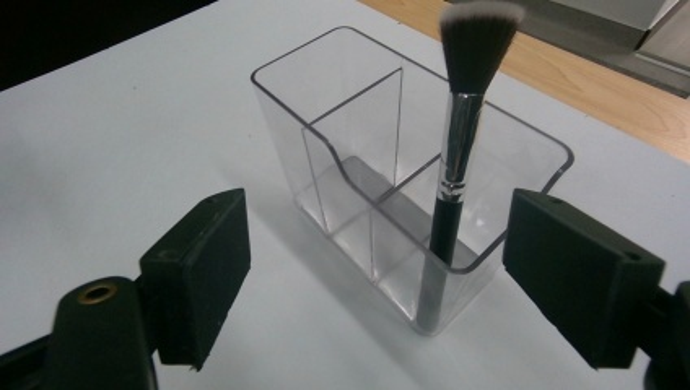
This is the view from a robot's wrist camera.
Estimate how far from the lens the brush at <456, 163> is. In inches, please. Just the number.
5.6

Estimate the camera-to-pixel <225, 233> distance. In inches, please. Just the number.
3.2

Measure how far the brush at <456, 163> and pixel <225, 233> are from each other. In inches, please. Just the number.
3.8

